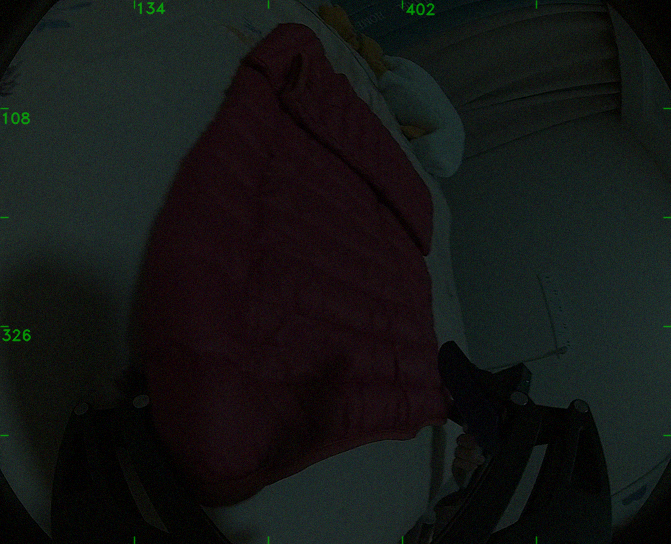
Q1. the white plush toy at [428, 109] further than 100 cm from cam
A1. no

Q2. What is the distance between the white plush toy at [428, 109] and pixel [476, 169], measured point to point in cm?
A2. around 95.2 cm

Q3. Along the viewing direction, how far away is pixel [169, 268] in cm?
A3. around 8.2 cm

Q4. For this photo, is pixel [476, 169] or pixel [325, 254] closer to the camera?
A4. pixel [325, 254]

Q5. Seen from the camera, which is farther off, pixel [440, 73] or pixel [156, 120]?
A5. pixel [440, 73]

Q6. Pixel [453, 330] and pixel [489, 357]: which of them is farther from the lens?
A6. pixel [489, 357]

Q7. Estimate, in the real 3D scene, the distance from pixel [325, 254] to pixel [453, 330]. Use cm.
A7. around 57.6 cm

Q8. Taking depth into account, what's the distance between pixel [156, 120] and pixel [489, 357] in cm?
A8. around 127.7 cm

